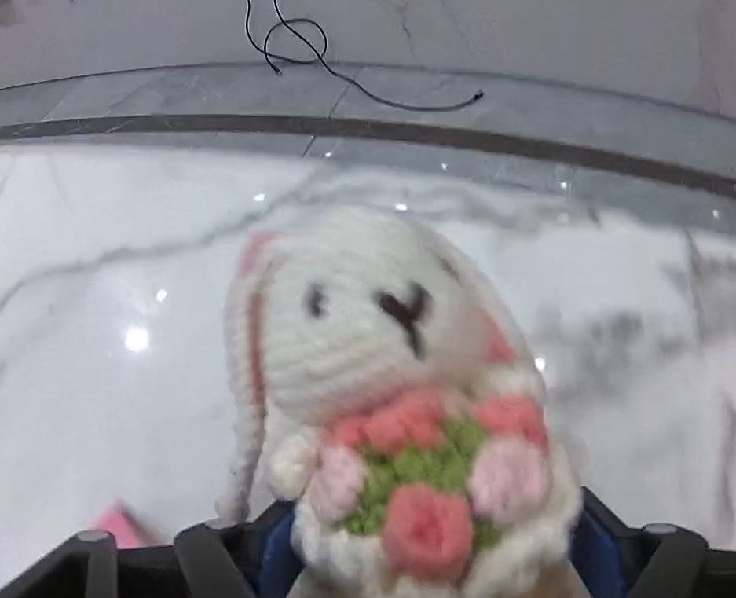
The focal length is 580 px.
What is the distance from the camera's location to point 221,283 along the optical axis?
25.0cm

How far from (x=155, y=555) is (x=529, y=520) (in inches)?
2.69

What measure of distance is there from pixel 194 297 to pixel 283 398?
0.14m

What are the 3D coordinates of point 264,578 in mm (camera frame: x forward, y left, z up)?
(94, 19, -48)

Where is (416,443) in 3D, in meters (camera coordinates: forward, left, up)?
(0.109, -0.009, -0.027)

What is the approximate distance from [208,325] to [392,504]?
0.498 ft

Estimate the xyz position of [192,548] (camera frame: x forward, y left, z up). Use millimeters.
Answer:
(86, 29, -39)

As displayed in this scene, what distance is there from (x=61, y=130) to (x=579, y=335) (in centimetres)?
132.8

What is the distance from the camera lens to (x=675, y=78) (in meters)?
0.92

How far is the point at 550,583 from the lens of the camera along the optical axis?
10.4cm

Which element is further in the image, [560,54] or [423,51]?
[423,51]

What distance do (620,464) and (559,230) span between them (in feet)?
0.35

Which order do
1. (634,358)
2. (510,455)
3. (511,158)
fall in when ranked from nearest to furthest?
(510,455), (634,358), (511,158)

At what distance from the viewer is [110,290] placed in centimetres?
25.9

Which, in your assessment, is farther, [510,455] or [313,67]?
[313,67]

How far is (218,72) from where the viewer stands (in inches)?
47.61

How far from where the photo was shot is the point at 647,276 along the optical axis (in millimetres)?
223

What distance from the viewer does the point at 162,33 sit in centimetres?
118.5

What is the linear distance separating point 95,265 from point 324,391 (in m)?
0.20

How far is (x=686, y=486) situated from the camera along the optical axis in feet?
0.55

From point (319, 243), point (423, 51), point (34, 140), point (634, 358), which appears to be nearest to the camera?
point (319, 243)

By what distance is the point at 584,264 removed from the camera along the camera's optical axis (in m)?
0.23

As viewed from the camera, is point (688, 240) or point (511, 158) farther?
point (511, 158)
